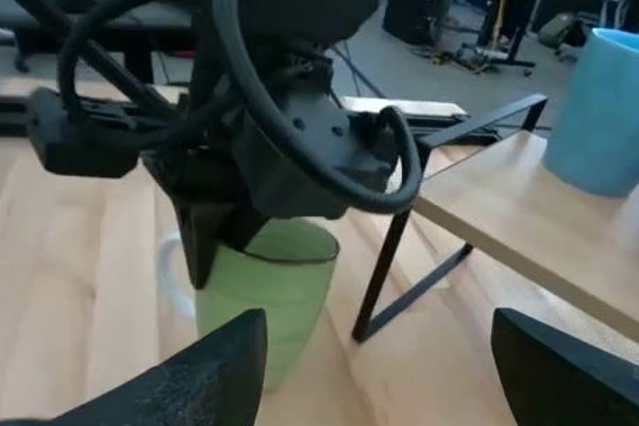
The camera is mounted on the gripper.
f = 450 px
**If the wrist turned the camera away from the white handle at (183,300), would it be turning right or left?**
Right.

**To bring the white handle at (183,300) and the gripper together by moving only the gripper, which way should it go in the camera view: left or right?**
Left.

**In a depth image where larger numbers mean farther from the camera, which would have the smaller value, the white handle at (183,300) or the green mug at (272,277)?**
The green mug.

